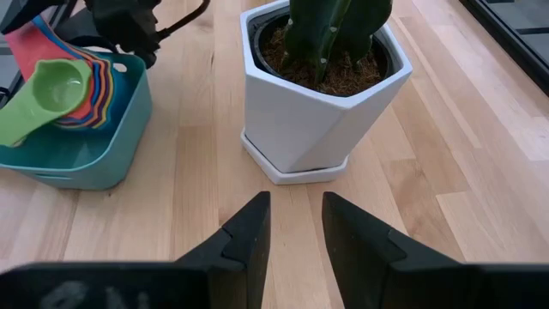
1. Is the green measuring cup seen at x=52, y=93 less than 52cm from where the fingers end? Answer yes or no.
yes
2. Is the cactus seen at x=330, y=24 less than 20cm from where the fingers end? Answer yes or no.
yes
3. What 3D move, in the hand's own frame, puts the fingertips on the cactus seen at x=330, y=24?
right: 2.6cm, up: 7.1cm, forward: 10.0cm
